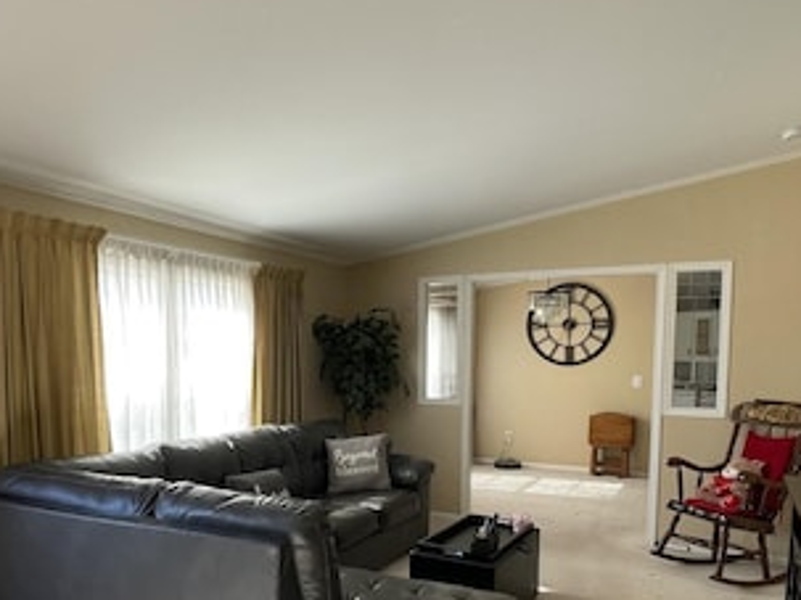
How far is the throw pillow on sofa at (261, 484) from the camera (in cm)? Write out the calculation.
Opposite edges: (225, 483), (288, 483)
Actual span ≈ 37.1 cm
Span in the image = 288 - 225 = 63 px
Focal length ≈ 730 px
Depth = focal length × actual span / span in the image = 730 × 37.1 / 63 = 429.9 cm
